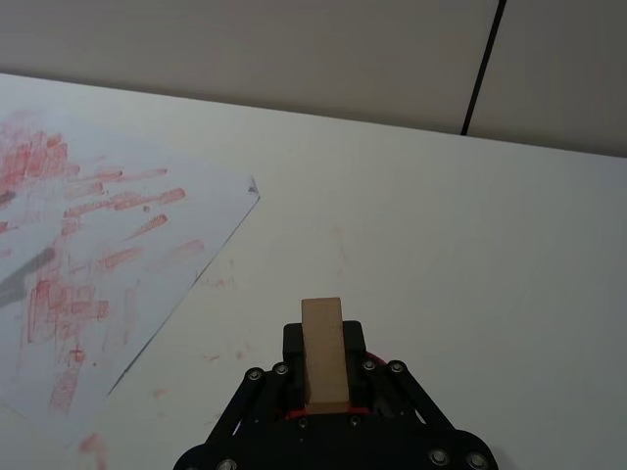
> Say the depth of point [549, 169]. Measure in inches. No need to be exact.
12 in.
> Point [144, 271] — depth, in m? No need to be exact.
0.27 m, roughly.
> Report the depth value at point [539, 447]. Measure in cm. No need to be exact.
19 cm.
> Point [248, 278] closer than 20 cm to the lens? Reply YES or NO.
NO
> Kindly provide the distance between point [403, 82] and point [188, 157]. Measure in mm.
I'd say 193 mm.
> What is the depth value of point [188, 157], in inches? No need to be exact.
13 in or so.
